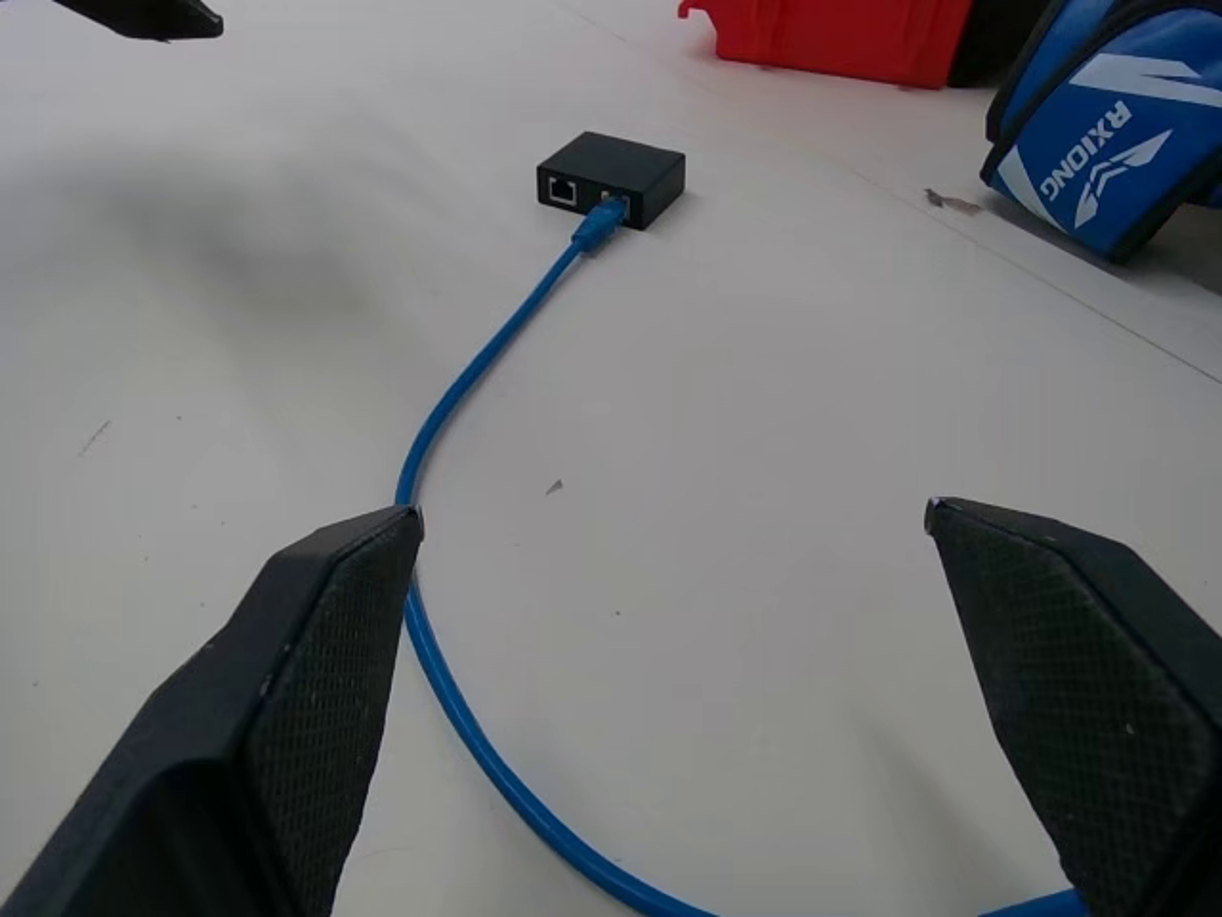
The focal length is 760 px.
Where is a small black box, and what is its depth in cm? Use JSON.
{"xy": [600, 167], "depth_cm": 33.6}
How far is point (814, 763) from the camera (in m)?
0.162
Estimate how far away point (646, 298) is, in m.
0.295
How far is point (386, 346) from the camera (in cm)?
27.0
